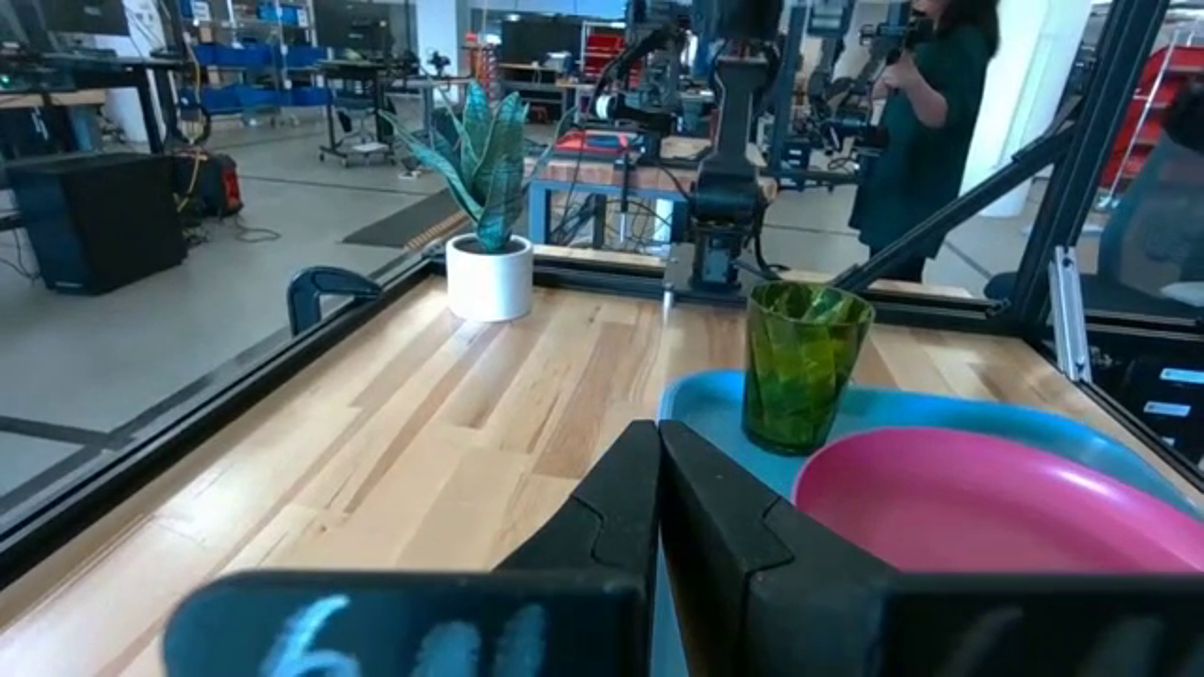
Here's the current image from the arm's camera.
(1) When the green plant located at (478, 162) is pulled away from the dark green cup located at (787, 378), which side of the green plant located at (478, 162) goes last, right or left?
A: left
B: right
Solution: B
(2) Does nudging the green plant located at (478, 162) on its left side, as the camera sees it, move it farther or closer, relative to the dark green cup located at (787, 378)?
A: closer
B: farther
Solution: A
